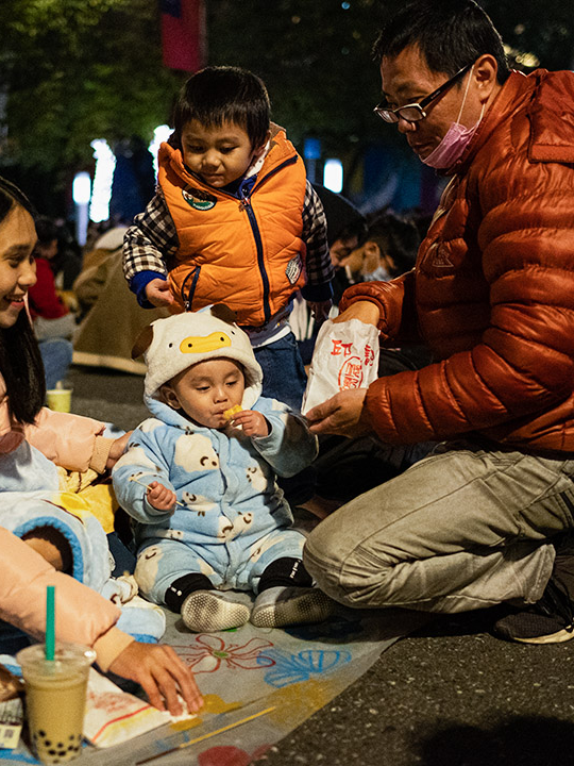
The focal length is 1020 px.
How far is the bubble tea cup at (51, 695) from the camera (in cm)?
226.0
